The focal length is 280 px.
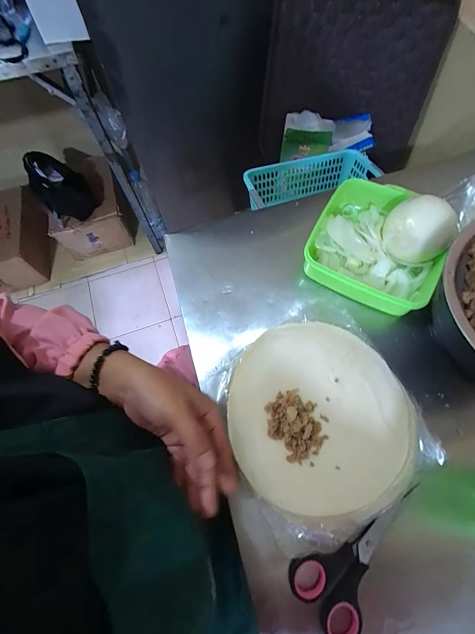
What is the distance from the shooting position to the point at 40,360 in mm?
272

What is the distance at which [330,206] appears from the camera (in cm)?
35.8

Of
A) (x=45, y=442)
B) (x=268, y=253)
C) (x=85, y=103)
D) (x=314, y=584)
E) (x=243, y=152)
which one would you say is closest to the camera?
(x=45, y=442)

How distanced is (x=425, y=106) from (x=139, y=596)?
0.89 m

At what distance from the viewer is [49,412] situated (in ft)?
0.69

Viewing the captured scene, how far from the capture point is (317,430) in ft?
0.89

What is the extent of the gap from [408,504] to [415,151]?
2.378 feet

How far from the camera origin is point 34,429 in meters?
0.19

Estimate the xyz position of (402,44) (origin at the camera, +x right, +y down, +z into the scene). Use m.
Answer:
(0.316, -0.524, 0.539)

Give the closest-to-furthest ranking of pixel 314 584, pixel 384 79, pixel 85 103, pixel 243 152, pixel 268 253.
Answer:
pixel 314 584 < pixel 268 253 < pixel 384 79 < pixel 85 103 < pixel 243 152

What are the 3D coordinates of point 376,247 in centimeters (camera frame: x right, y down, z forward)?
(16.9, -8.5, 34.3)

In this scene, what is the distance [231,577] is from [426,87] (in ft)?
2.95

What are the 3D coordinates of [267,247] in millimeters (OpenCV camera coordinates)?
(50, -117, 471)

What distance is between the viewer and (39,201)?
107.3cm

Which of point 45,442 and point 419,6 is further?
point 419,6

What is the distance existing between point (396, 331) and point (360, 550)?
0.807 ft

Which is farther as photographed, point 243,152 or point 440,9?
point 243,152

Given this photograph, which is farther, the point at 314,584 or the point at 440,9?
the point at 440,9

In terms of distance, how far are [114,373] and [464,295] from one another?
328 mm

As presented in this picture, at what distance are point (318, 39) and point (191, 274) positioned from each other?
0.55 meters

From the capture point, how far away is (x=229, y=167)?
1186 mm

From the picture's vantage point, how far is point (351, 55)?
1.897 feet

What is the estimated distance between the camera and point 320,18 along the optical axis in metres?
0.54
